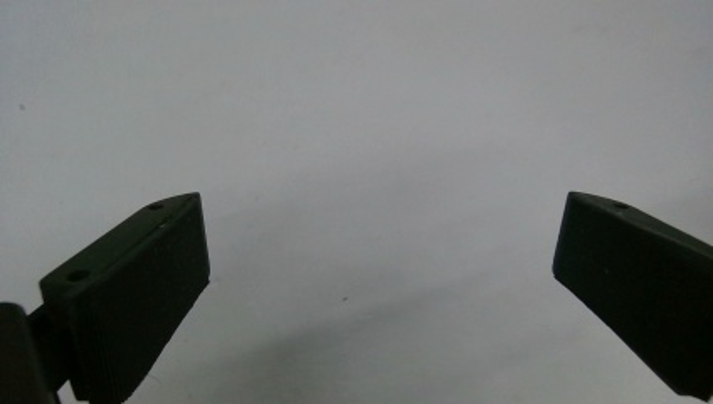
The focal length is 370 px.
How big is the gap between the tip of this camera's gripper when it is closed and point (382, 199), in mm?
47

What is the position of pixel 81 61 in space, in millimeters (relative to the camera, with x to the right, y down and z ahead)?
(-133, -68, 175)

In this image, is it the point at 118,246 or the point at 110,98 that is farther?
the point at 110,98

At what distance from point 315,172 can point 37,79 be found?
5.34 inches

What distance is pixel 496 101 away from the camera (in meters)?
0.20

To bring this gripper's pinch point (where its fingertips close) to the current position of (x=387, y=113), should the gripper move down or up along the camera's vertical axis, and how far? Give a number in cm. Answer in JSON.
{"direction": "up", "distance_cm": 4.6}

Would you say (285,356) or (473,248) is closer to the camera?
(285,356)

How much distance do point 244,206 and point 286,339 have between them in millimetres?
55

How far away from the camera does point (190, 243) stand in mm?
84

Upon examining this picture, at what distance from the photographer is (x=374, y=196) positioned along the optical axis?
158 millimetres

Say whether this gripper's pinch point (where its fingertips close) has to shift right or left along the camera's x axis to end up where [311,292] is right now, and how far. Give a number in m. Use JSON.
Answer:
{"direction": "left", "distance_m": 0.026}

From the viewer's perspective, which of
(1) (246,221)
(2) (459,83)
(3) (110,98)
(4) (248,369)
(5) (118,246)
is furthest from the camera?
(2) (459,83)

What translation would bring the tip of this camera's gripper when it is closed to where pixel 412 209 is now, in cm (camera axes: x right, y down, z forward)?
(1.4, 0.1, 4.6)

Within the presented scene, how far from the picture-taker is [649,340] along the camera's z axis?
71 millimetres

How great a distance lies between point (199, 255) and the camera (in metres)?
0.09

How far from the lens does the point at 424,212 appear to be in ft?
0.52

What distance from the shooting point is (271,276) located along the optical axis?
13.6cm

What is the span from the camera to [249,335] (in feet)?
0.41

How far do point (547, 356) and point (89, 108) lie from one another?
0.709 ft

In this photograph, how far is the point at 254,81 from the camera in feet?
0.60

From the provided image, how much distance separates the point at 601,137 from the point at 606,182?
3.0 centimetres

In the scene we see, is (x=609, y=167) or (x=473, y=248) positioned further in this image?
(x=609, y=167)

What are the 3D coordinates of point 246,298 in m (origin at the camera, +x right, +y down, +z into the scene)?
(-0.040, 0.035, 0.131)

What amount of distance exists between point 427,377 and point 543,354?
46 millimetres

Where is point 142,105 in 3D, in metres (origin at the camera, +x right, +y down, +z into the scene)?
(-0.099, -0.045, 0.167)

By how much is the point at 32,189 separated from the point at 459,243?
17.1 cm

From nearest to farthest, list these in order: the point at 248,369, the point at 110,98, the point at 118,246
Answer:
the point at 118,246, the point at 248,369, the point at 110,98
